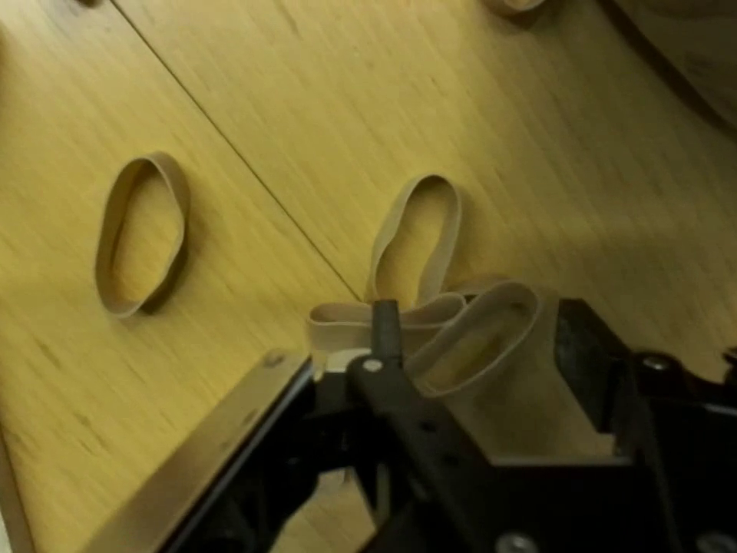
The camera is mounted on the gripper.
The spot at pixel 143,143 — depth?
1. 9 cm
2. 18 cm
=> 2
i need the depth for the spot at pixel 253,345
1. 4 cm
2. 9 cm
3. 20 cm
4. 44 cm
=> 3
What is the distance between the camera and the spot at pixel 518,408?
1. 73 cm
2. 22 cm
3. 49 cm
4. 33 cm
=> 2
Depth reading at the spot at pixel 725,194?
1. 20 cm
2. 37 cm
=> 1
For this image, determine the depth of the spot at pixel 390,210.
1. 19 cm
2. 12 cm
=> 1
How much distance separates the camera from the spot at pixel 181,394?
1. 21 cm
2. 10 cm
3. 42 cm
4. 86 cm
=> 1
